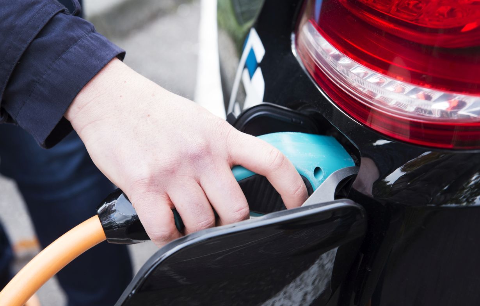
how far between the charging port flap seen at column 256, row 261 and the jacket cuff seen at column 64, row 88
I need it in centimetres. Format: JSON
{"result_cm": 22.5}
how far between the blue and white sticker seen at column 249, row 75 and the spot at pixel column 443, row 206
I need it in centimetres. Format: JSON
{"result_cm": 26.8}
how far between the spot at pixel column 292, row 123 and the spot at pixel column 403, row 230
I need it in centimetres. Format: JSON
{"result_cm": 16.1}
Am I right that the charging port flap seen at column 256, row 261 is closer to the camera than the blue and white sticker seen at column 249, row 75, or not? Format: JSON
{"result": true}
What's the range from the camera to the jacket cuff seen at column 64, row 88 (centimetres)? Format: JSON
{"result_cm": 63.2}
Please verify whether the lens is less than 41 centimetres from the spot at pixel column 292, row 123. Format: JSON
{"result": false}
